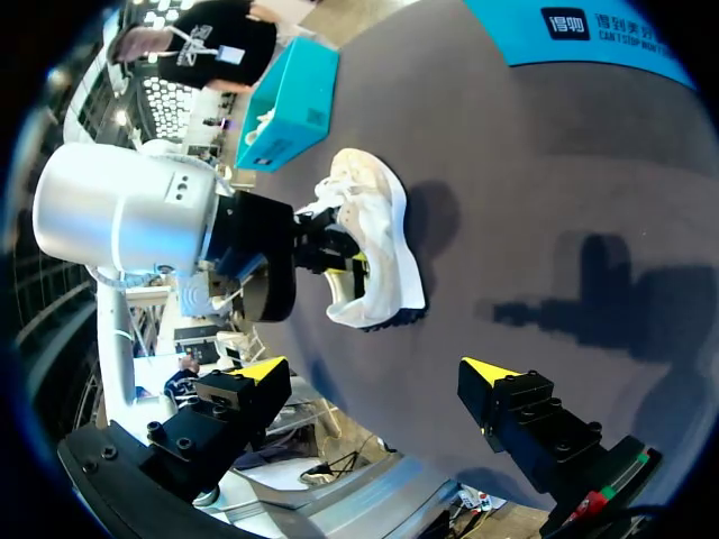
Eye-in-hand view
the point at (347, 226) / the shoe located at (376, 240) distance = 1.5 inches
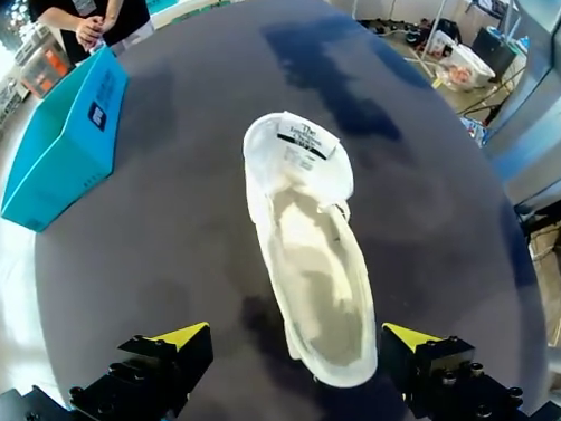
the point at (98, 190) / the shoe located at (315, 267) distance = 16.1 inches
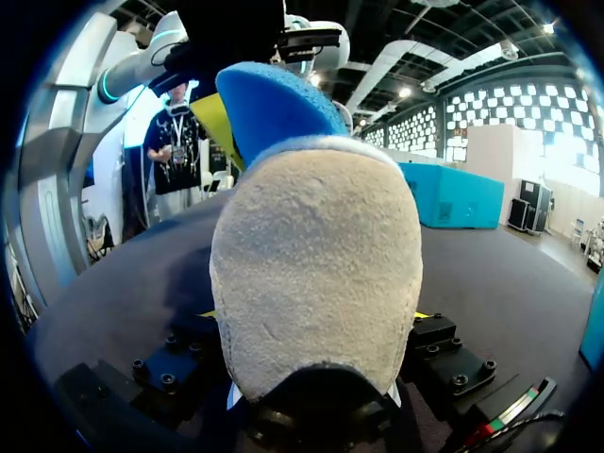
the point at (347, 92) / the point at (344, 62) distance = 67.2 inches
